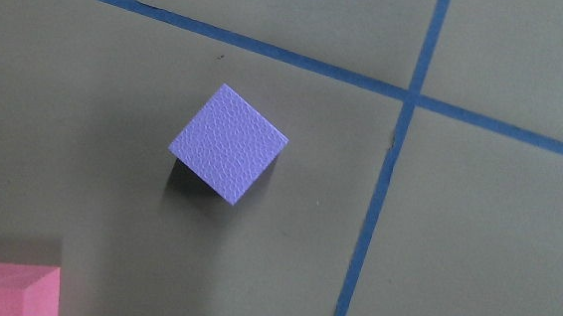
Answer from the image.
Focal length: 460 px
The purple block at 228,144 appears at a camera distance of twenty-eight centimetres.
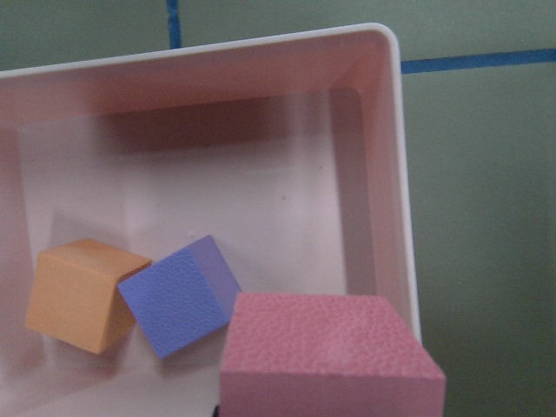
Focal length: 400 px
The purple block at 180,299 appears at a camera distance of twenty-nine centimetres.
